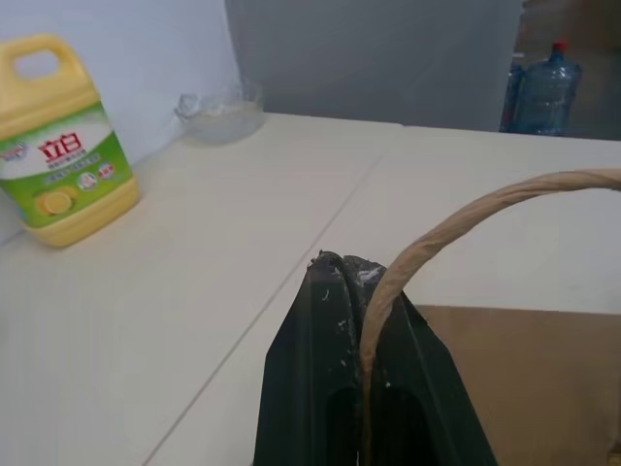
- please estimate depth for the point at column 174, row 390
I need it in inches.
= 11.8
- How far away from the viewer does the point at column 75, row 115 sit in inches?
= 17.1
- Compute the depth of the point at column 436, row 230 in camera coordinates. I need it in inches.
= 2.6
